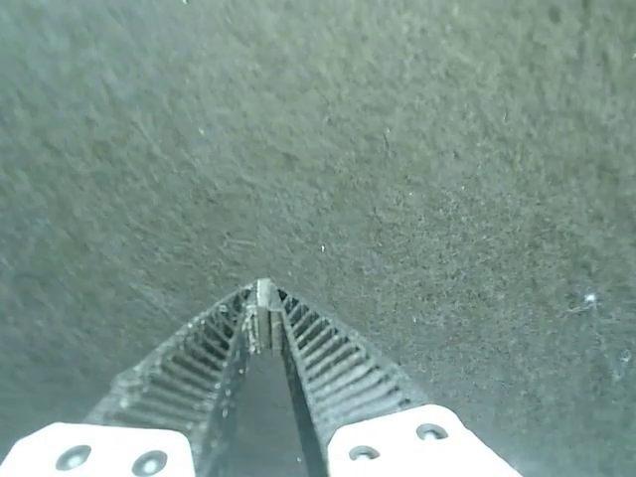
Which is closer to where the photo was taken from, the spot at (401, 65) or the spot at (208, 351)?
Answer: the spot at (208, 351)
Need depth of the spot at (287, 330) from the camera. Measure in cm.
Answer: about 10.9 centimeters
Which has the larger depth value, the spot at (526, 416) or the spot at (278, 332)?
Answer: the spot at (526, 416)
i need the depth for the spot at (221, 378)
Measure in cm.
Answer: about 9.2 centimeters
The spot at (526, 416) to the spot at (278, 332), how far? Measure in cm.
Answer: about 9.3 centimeters
Estimate the distance from the camera to the spot at (383, 400). Measure in cm.
Answer: about 8.5 centimeters
How far are the spot at (401, 65) and the spot at (287, 330) from each other? Measure in cm.
Answer: about 10.0 centimeters
